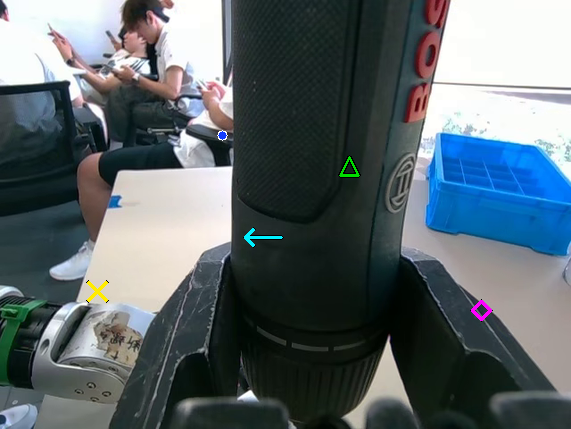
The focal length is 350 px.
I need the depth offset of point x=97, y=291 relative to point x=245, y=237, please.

28.2 centimeters

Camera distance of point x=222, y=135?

115.6 centimeters

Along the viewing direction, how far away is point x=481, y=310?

6.3 centimeters

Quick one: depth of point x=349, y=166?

5.7 centimeters

